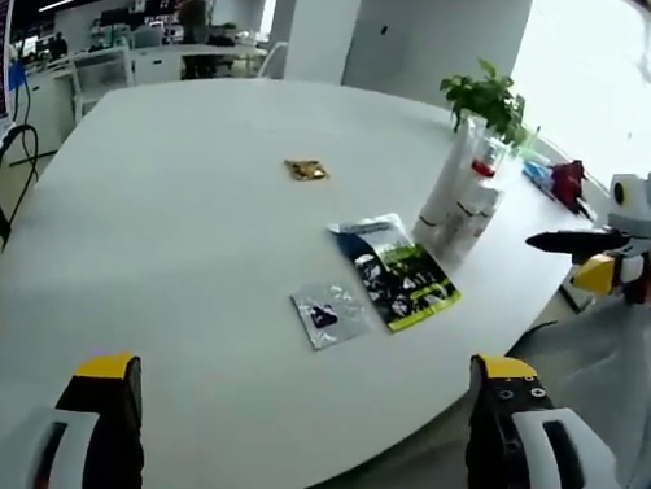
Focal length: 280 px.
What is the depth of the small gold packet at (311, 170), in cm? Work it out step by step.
Real span ≈ 6.4 cm
Edge pixels: (288, 170), (325, 171)
Apparent span = √((325 - 288)² + (171 - 170)²) = 37 px
Distance from the camera = focal length · real span / apparent span = 280 · 6.4 / 37 = 48.4 cm
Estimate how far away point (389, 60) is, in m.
2.657
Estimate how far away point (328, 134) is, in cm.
60.0
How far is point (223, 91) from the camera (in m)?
0.776
